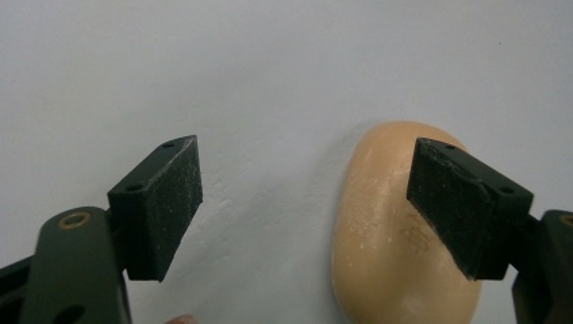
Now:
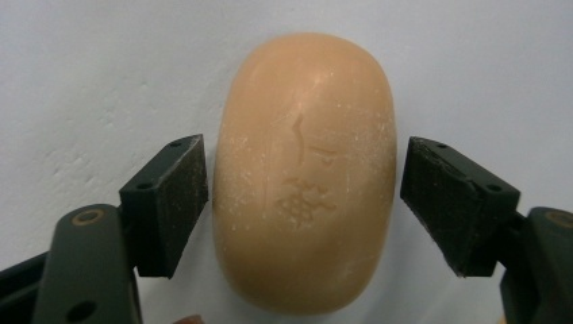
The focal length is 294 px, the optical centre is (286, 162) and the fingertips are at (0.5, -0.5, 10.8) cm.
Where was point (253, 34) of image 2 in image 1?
[364, 118]
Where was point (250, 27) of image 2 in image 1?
[362, 114]
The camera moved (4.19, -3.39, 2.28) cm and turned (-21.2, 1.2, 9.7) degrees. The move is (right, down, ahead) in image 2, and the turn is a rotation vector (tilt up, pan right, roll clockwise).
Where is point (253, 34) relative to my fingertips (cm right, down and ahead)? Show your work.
Same point in image 1: (364, 118)
Lens distortion: small
Corrected for the turn = (364, 118) rotated by (21.2, -1.2, -9.7) degrees = (349, -19)
Disparity in x = 349 - 253 = 96 px
Pixels from centre = 349 - 286 = 63 px
Depth = (focal length * move right - pixels from centre * move ahead) / disparity = (294 * 4.19 - 63 * 2.28) / 96 = (1231.86 - 143.64) / 96 = 1088.22 / 96 = 11.3 cm
Right of the camera = (x - centre x) * depth / focal length = (253 - 286) * 11.3 / 294 = -1.3 cm
Down from the camera = (y - centre y) * depth / focal length = (34 - 162) * 11.3 / 294 = -4.9 cm
From the fingertips = (right, down, depth) - fingertips = (-1.3, -4.9, 11.3) - (0.5, -0.5, 10.8) = (-1.8, -4.4, 0.5) cm
Between the fingers? no
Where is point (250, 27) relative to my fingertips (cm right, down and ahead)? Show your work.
Same point in image 1: (362, 114)
Lens distortion: small
Corrected for the turn = (362, 114) rotated by (21.2, -1.2, -9.7) degrees = (346, -24)
Disparity in x = 346 - 250 = 96 px
Pixels from centre = 346 - 286 = 60 px
Depth = (focal length * move right - pixels from centre * move ahead) / disparity = (294 * 4.19 - 60 * 2.28) / 96 = (1231.86 - 136.8) / 96 = 1095.06 / 96 = 11.4 cm
Right of the camera = (x - centre x) * depth / focal length = (250 - 286) * 11.4 / 294 = -1.4 cm
Down from the camera = (y - centre y) * depth / focal length = (27 - 162) * 11.4 / 294 = -5.2 cm
From the fingertips = (right, down, depth) - fingertips = (-1.4, -5.2, 11.4) - (0.5, -0.5, 10.8) = (-1.9, -4.7, 0.6) cm
Between the fingers? no
